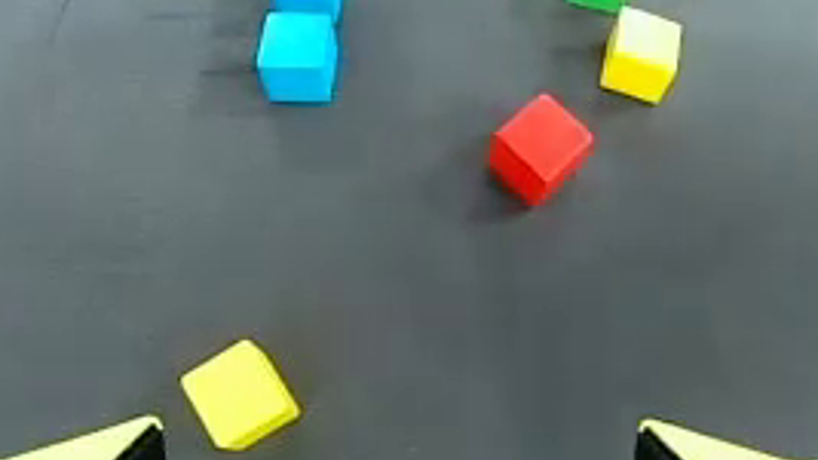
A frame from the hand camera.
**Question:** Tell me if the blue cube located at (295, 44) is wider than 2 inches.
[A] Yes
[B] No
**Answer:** B

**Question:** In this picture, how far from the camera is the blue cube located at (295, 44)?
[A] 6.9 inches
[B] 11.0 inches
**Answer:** B

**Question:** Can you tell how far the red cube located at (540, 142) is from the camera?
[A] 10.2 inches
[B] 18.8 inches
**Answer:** A

